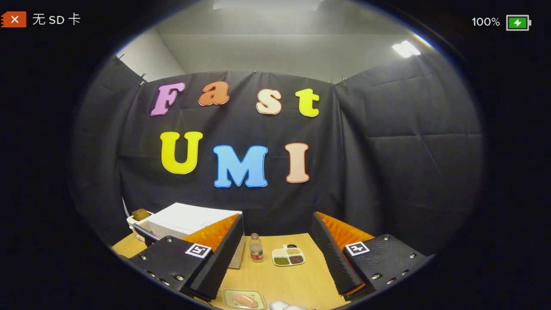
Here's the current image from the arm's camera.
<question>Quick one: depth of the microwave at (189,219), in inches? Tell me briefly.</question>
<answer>In this image, the depth of the microwave at (189,219) is roughly 18.2in.</answer>
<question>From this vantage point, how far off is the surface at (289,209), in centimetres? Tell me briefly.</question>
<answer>Measured from the camera, the surface at (289,209) is 90.5cm away.</answer>
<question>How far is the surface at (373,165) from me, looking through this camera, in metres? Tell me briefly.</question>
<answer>In camera coordinates, the surface at (373,165) has a depth of 0.654m.</answer>
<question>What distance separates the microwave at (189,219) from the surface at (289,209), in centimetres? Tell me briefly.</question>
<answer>The vector from the microwave at (189,219) to the surface at (289,209) has a length of 66.0cm.</answer>
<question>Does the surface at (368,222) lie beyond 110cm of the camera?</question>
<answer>No.</answer>
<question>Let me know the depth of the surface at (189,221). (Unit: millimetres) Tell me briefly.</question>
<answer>Along the camera's viewing axis, the surface at (189,221) is 446mm out.</answer>
